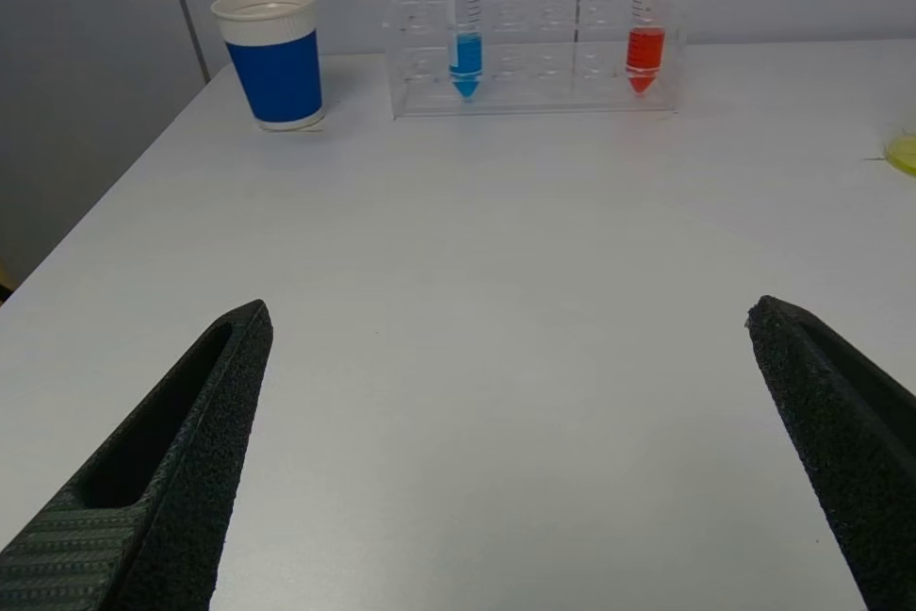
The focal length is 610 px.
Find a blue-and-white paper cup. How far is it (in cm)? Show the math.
Pixel: (281, 41)
Edge pixels: (236, 66), (317, 59)
Size in pixels = sqrt((317 - 236)^2 + (66 - 59)^2) = 81 px
True size: about 6.3 cm
Distance from the camera = focal length * true size / size in pixels = 610 * 6.3 / 81 = 47.4 cm
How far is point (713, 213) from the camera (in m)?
0.384
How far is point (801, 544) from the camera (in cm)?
22.0
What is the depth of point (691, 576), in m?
0.214
